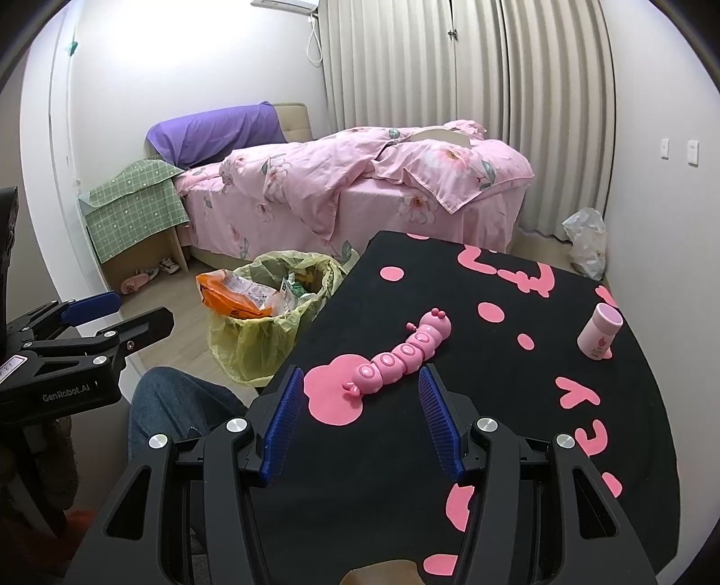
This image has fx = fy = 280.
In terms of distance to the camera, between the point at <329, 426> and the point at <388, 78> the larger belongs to the point at <388, 78>.
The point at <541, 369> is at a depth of 28.3 centimetres.
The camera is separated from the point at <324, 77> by 227.7 centimetres.
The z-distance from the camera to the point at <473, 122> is 151.6 centimetres.
